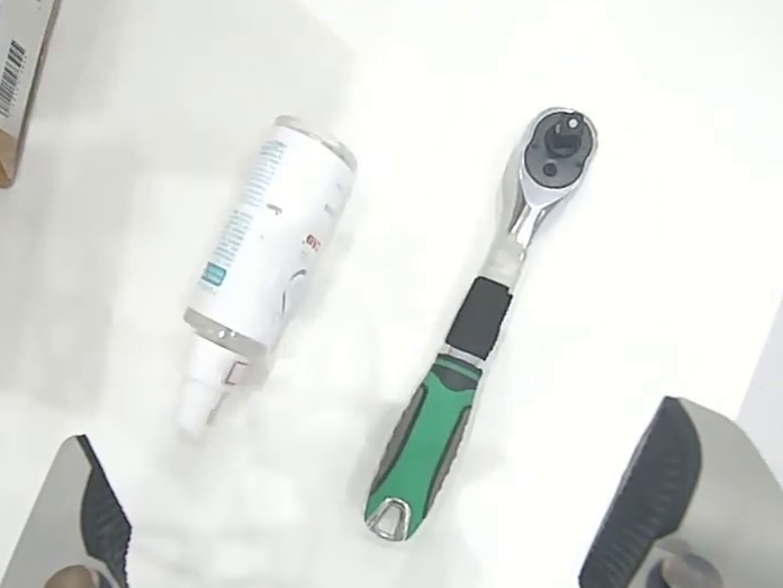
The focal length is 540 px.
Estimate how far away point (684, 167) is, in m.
0.248
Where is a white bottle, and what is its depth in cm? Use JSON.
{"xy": [251, 286], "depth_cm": 21.9}
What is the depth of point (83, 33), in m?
0.251
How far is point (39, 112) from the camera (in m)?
0.254
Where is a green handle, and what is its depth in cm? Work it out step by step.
Position in the image: (425, 439)
Opposite edges: (383, 538), (459, 359)
Apparent size = √((459 - 383)² + (538 - 359)²) = 194 px
Physical size ≈ 8.3 cm
Distance from the camera = focal length × physical size / apparent size = 540 × 8.3 / 194 = 23.1 cm
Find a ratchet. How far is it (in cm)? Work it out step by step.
Position in the image: (550, 158)
Opposite edges: (378, 535), (573, 111)
Apparent size = √((573 - 378)² + (535 - 111)²) = 467 px
Physical size ≈ 19.8 cm
Distance from the camera = focal length × physical size / apparent size = 540 × 19.8 / 467 = 22.9 cm
